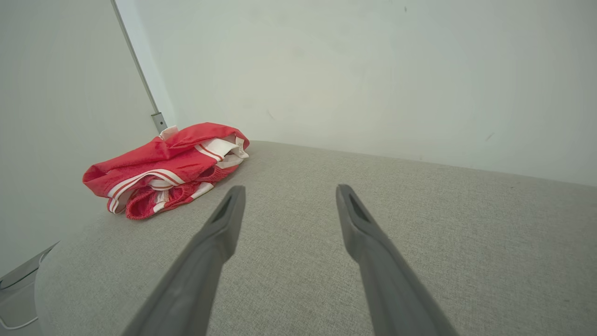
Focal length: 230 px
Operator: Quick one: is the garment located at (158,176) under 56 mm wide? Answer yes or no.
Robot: no
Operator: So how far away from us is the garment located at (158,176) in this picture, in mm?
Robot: 333
